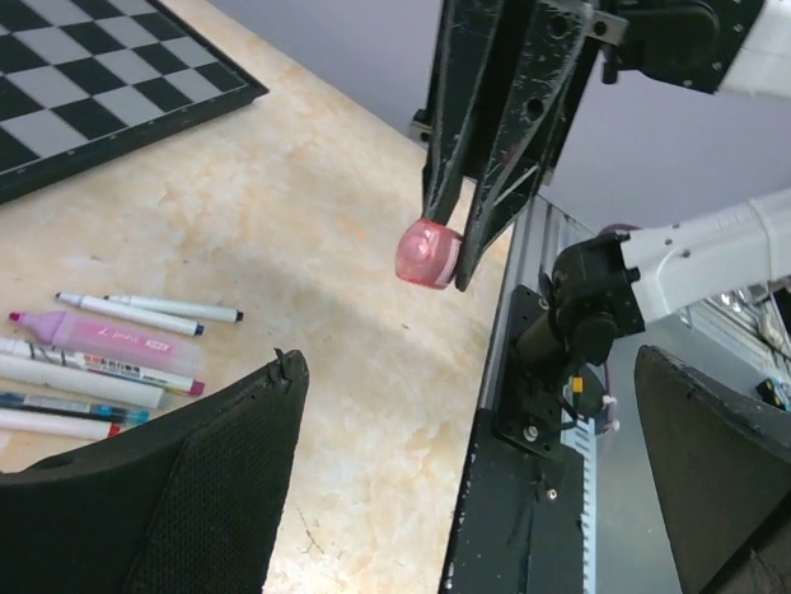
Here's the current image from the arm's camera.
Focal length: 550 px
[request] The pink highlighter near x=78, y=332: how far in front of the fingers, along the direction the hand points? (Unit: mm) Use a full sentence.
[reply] Moving straight along its axis, the tool tip reaches the level of the pink highlighter near x=78, y=332 after 105 millimeters.
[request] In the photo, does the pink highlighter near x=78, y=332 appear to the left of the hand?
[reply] yep
